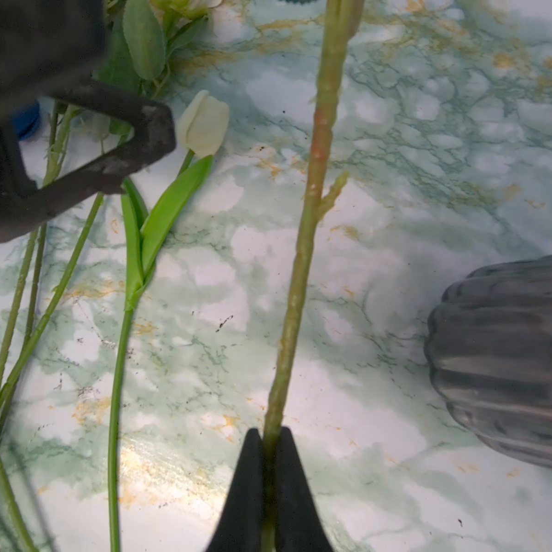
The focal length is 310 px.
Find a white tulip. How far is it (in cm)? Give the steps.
Pixel: (202, 125)
Opposite edges: (185, 110), (223, 138)
Size in pixels = √((223 − 185)² + (138 − 110)²) = 47 px
Actual size ≈ 3.4 cm
Distance = focal length × actual size ÷ size in pixels = 310 × 3.4 ÷ 47 = 22.4 cm
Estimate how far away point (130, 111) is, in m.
0.12
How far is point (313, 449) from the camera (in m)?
0.20
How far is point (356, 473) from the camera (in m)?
0.20
